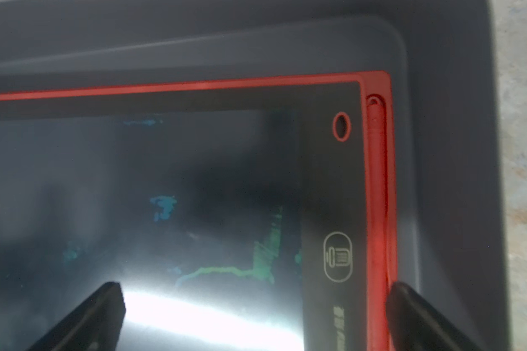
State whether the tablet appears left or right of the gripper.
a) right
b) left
b) left
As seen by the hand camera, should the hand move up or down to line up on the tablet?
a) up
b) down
a) up
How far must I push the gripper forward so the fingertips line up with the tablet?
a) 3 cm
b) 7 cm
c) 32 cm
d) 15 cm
a) 3 cm
